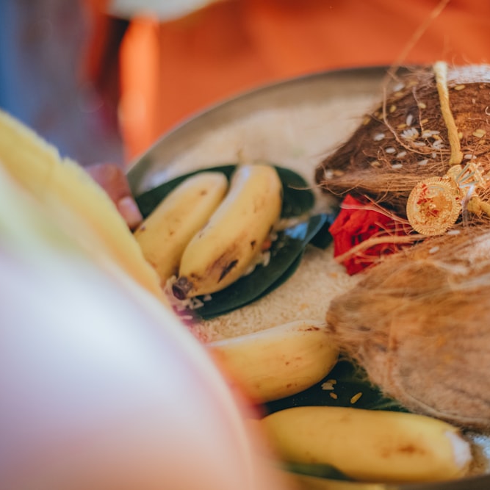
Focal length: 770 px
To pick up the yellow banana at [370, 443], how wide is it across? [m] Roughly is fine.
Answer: 0.03 meters
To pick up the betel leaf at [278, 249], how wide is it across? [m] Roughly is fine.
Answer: 0.07 meters
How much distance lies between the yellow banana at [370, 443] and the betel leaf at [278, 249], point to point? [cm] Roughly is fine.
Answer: 13 centimeters
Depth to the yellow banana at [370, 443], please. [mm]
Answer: 338 millimeters
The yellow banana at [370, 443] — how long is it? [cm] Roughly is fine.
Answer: 9 centimeters
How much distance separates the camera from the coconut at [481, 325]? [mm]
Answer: 329 millimeters
